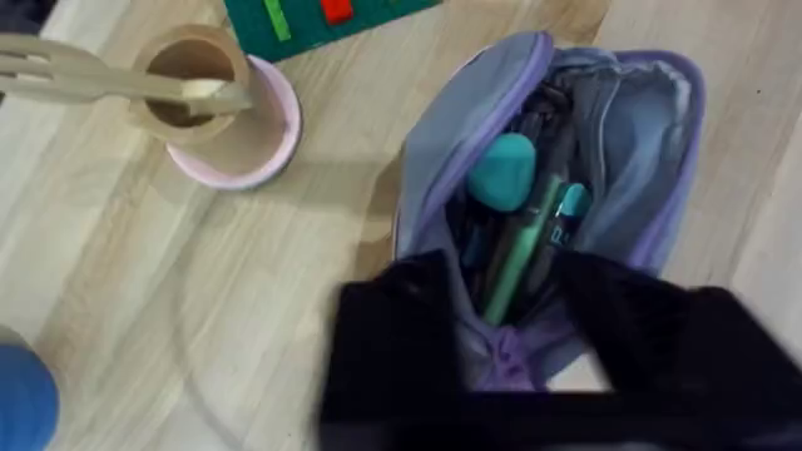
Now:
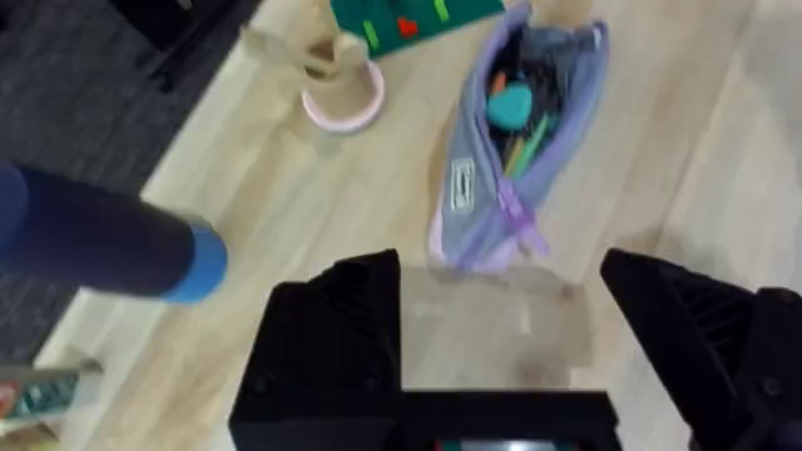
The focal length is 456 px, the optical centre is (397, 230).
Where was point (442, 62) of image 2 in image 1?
[391, 69]
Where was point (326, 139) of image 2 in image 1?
[208, 195]
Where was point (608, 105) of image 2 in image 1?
hidden
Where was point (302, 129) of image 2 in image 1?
[168, 177]
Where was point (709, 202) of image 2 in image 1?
[762, 300]
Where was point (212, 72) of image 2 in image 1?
out of view
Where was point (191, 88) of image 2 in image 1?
hidden
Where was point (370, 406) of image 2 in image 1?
on the gripper
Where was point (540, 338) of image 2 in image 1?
out of view
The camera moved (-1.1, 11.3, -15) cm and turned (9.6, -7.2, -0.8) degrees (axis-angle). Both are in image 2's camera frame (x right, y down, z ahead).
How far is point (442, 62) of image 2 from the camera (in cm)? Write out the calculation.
Same point in image 1: (391, 69)
Lens distortion: small
Without the rotation = (391, 69) rotated by (-9.6, 7.2, 0.8) degrees = (449, 151)
Disparity in y = 151 − 62 = 89 px
Pixels from centre = 151 − 230 = -79 px
Depth = (focal length × move down − pixels from centre × move ahead) / disparity = (456 × 11.3 − (-79) × (-15)) / 89 = (5152.8 − 1185) / 89 = 3967.8 / 89 = 44.6 cm
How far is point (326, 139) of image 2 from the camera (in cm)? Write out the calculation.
Same point in image 1: (208, 195)
Lens distortion: small
Without the rotation = (208, 195) rotated by (-9.6, 7.2, 0.8) degrees = (272, 269)
Disparity in y = 269 − 139 = 130 px
Pixels from centre = 269 − 230 = 39 px
Depth = (focal length × move down − pixels from centre × move ahead) / disparity = (456 × 11.3 − 39 × (-15)) / 130 = (5152.8 − (-585)) / 130 = 5737.8 / 130 = 44.1 cm
